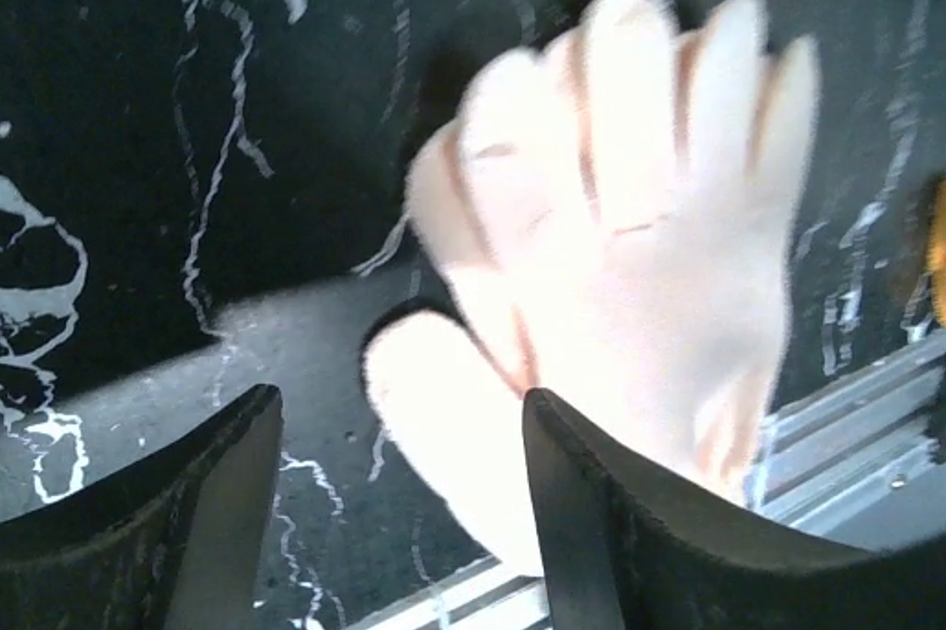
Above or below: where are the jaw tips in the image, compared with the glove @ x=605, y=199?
below

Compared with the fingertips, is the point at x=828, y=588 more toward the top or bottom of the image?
bottom

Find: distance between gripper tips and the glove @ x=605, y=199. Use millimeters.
78

